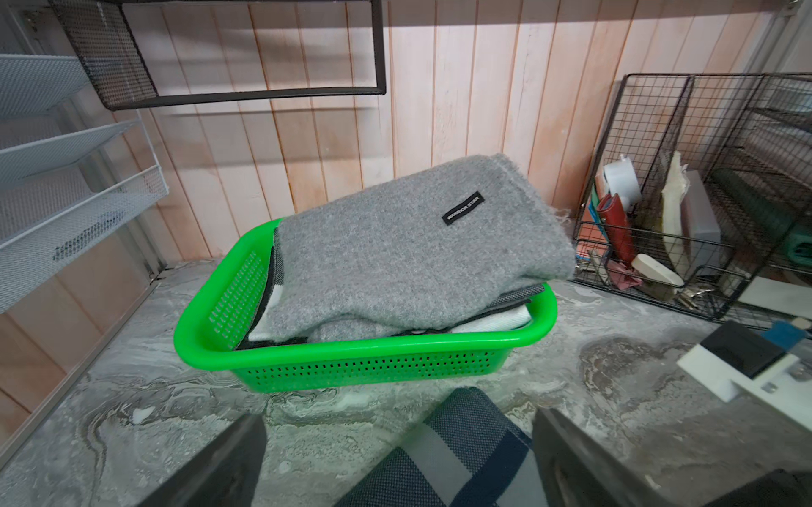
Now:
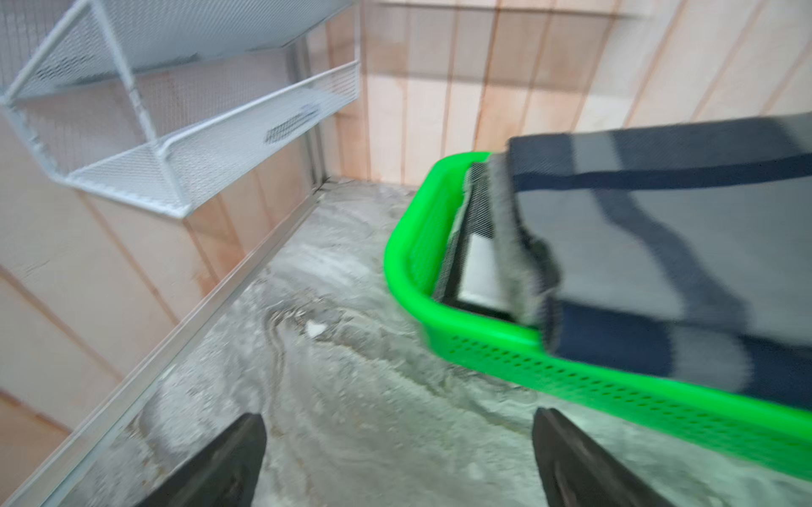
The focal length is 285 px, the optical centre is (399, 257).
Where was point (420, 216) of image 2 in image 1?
[220, 286]
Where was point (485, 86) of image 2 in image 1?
[285, 164]
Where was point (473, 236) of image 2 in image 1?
[275, 286]
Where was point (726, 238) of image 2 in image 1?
[404, 247]
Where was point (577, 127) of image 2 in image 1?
[363, 181]
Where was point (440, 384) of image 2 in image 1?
[261, 414]
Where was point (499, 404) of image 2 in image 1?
[309, 409]
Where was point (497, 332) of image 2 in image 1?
[255, 356]
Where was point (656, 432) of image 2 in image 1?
[413, 381]
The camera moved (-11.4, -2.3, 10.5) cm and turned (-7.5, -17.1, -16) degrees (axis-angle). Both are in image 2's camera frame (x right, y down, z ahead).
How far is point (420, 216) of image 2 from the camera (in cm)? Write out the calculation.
Same point in image 1: (220, 286)
Lens distortion: small
With the camera's turn undone = (220, 286) rotated by (7.5, 17.1, 16) degrees = (325, 214)
Parallax in x = 325 - 420 = -95 px
Pixels from centre = 325 - 399 = -74 px
Depth = (focal length · move right - pixels from centre · move ahead) / parallax = (285 · (-11.4) - (-74) · 10.5) / (-95) = (-3249 - (-777)) / (-95) = -2472 / (-95) = 26.0 cm
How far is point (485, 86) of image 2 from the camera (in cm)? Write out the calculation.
Same point in image 1: (285, 164)
Lens distortion: small, but non-square pixels can throw off triangulation
Depth ≈ 41.3 cm
